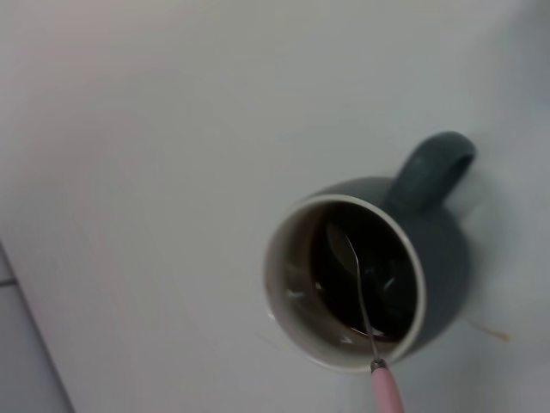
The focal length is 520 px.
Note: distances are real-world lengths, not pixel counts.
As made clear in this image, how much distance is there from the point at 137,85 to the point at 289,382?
243mm

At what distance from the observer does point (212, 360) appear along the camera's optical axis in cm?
38.4

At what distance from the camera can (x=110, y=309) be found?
0.43 meters

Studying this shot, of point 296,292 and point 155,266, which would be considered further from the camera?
point 155,266

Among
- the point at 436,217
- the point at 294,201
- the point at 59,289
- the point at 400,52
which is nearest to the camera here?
the point at 436,217

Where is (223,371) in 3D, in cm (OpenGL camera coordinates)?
(-3.3, -11.7, -38.0)

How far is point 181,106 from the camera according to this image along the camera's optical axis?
0.38 m

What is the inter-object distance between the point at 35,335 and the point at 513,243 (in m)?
0.41

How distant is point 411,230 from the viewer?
223 mm

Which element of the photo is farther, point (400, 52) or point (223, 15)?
point (223, 15)

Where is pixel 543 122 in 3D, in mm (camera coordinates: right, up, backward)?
(137, 43, -265)

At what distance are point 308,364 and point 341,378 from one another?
0.02 metres

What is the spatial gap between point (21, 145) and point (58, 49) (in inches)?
3.78

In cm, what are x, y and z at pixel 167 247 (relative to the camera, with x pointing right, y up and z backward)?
(-7.8, -2.9, -39.8)

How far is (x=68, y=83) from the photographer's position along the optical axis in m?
0.43

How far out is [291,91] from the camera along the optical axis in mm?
334

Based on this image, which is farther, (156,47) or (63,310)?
(63,310)

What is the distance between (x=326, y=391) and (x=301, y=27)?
23.1cm

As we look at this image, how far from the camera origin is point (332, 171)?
1.063 ft

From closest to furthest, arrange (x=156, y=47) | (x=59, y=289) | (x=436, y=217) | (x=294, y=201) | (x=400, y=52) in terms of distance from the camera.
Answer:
(x=436, y=217)
(x=400, y=52)
(x=294, y=201)
(x=156, y=47)
(x=59, y=289)

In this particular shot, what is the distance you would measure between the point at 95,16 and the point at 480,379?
0.37 m

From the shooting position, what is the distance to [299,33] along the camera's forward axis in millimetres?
328

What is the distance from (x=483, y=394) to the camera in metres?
0.29
